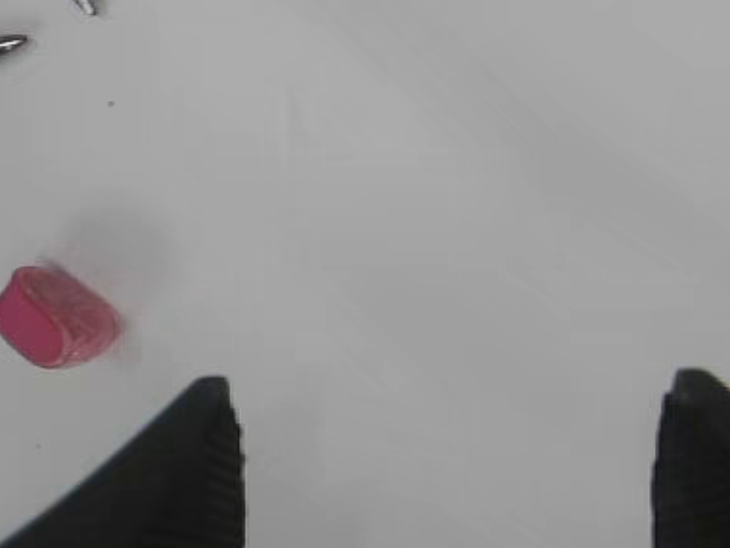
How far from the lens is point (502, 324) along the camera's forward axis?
34.9 cm

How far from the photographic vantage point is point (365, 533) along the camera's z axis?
0.368 metres

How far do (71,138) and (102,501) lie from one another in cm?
29.3

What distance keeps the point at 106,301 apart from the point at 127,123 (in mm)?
68

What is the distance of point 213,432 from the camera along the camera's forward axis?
107 millimetres

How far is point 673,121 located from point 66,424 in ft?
0.837

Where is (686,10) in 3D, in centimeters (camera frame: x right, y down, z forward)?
(11.5, -9.4, 32.3)

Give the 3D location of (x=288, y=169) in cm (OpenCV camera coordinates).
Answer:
(-2.8, -3.9, 35.2)

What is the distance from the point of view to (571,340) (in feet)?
1.136

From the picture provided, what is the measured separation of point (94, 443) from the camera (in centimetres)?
37.8

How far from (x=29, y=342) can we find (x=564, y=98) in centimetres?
20.4

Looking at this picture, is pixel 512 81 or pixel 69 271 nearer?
pixel 512 81

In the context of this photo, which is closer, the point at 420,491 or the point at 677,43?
the point at 677,43

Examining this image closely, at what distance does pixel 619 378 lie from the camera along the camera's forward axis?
34.6 cm

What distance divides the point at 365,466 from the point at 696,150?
171 millimetres

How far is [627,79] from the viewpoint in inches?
12.99

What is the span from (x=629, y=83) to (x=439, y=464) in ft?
0.520

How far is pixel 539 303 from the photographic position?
346 millimetres

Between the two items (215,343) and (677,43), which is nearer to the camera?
(677,43)

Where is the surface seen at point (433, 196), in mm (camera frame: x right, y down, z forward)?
(25, -29, 346)

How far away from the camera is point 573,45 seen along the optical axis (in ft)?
1.085
